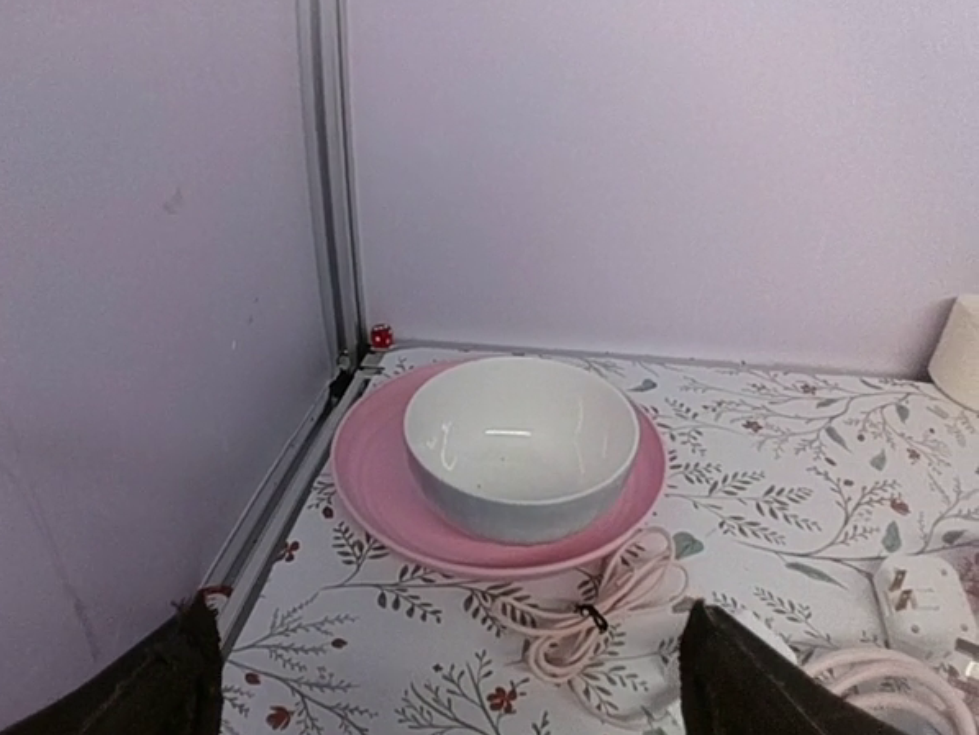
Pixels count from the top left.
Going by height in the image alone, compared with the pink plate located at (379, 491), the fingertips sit lower.
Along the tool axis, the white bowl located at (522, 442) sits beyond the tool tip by 20.0 centimeters.
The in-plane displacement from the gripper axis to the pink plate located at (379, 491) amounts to 3.9 centimeters to the left and 10.4 centimeters down.
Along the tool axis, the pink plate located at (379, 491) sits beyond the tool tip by 17.5 centimeters.
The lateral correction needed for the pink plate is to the left.
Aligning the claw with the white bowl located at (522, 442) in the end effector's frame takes 4.0 centimeters to the right and 8.8 centimeters down.
